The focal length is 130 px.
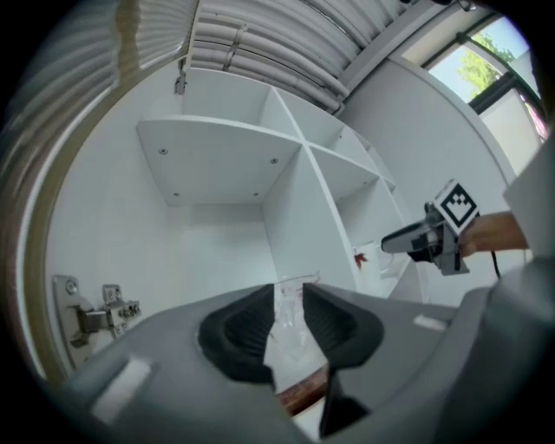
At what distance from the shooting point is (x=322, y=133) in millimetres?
578

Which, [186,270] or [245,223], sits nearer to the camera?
[186,270]

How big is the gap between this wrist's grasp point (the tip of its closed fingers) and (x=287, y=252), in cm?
18.6

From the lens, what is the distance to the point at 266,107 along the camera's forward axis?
35.5cm

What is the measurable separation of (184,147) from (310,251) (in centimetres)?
28.0

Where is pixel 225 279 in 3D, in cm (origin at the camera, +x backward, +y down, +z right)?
(-29.6, 15.3, -14.5)

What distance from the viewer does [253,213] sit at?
1.314 feet

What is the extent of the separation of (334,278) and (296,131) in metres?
0.28

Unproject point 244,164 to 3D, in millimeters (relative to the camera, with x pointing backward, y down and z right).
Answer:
(-250, -112, -81)

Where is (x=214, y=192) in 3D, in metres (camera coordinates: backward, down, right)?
(-0.308, -0.067, -0.176)

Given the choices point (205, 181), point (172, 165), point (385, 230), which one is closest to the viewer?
point (172, 165)

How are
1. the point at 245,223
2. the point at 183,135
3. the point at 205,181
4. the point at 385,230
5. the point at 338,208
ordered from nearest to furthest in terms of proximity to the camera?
the point at 183,135, the point at 205,181, the point at 245,223, the point at 385,230, the point at 338,208

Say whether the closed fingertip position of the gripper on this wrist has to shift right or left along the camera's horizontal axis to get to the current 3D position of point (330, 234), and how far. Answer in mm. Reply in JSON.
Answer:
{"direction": "right", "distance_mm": 63}

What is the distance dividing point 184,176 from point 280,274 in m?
0.32

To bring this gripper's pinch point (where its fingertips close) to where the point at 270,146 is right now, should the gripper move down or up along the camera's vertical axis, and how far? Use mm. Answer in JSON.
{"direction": "up", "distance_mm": 189}

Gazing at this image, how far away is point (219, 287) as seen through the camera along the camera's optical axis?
282mm

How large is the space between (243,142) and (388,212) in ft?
1.75

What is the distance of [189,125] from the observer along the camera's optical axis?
0.456 feet

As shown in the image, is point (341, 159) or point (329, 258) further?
point (341, 159)

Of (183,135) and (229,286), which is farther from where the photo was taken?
(229,286)

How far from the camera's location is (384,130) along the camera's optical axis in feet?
2.70

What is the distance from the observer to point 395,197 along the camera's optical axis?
1.987ft

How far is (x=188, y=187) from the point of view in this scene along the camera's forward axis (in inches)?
10.15

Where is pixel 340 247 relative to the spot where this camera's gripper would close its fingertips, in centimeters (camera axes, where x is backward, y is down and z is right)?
(-6.6, -1.3, 7.3)

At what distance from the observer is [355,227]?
551mm

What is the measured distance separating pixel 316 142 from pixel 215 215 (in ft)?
2.01

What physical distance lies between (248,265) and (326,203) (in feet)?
0.86
